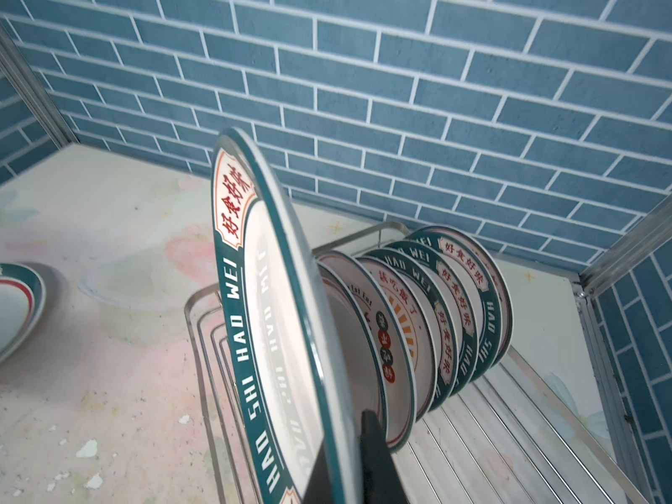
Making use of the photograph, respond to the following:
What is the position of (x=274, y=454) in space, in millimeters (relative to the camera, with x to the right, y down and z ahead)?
(-39, 123, 180)

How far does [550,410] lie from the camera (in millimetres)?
375

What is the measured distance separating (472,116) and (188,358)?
52.6cm

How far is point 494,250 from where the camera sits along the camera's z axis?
0.58 meters

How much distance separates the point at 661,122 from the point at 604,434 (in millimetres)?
397

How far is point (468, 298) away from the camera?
0.926 feet

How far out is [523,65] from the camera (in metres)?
0.37

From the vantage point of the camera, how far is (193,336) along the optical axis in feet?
1.37

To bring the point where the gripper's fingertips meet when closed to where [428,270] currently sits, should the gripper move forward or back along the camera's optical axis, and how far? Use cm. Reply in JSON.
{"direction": "forward", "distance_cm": 21.0}

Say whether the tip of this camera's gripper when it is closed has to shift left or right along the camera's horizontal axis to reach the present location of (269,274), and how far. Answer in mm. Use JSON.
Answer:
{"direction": "left", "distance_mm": 42}

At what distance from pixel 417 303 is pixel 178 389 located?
328mm

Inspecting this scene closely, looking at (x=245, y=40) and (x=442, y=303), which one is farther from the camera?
(x=245, y=40)

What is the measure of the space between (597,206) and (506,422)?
36.5 centimetres

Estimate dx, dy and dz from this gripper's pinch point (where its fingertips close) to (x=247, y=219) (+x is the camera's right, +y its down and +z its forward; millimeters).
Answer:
(-54, -71, 74)

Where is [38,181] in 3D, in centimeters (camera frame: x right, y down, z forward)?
(-60.0, -13.2, 61.0)

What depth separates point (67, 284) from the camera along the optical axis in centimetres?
46.4

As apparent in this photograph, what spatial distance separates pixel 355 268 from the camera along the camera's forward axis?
10.13 inches

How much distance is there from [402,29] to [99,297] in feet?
1.87

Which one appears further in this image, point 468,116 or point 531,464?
point 468,116

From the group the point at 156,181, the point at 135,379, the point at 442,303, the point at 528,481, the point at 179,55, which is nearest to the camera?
the point at 442,303

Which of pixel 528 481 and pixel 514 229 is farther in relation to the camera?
pixel 514 229

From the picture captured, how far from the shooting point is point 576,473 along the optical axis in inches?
12.99

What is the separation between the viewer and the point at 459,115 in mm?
428

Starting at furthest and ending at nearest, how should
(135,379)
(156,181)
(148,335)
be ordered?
(156,181) > (148,335) > (135,379)

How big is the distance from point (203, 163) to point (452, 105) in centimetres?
52.8

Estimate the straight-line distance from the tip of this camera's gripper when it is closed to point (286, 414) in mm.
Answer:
97

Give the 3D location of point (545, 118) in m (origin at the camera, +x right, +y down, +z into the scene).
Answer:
(0.299, -0.177, 0.397)
